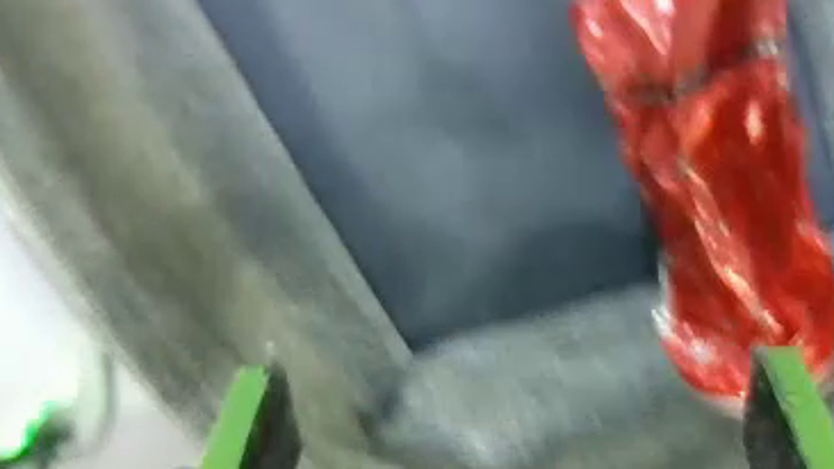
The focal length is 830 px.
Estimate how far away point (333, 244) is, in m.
0.263
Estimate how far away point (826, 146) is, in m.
0.240
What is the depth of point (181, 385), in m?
0.210
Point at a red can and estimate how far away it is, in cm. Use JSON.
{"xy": [709, 162], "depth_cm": 20.9}
